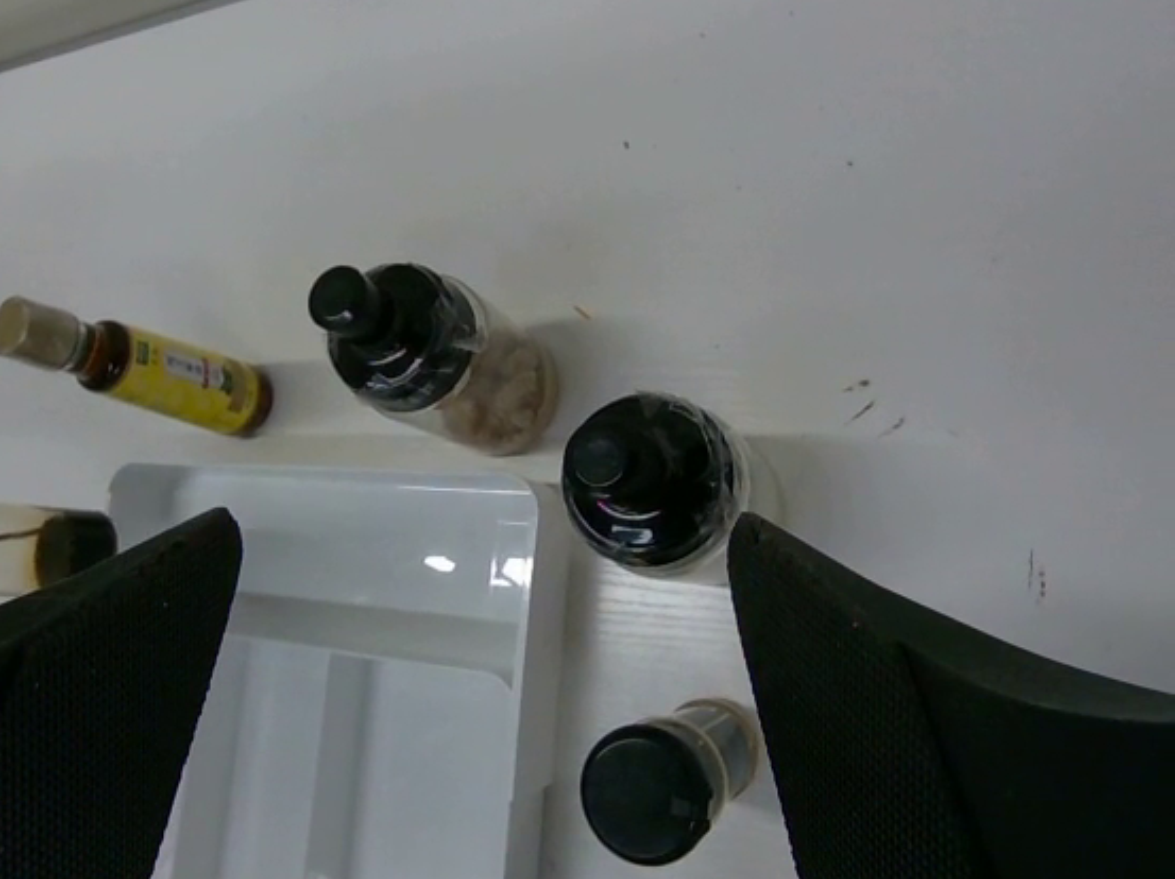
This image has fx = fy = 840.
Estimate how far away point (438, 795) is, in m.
0.389
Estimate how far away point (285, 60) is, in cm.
54.4
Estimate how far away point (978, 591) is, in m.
0.317
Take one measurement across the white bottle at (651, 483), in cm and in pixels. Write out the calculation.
True size ≈ 5.7 cm
Edge pixels: (608, 559), (695, 406)
Apparent size = sqrt((695 - 608)^2 + (559 - 406)^2) = 176 px
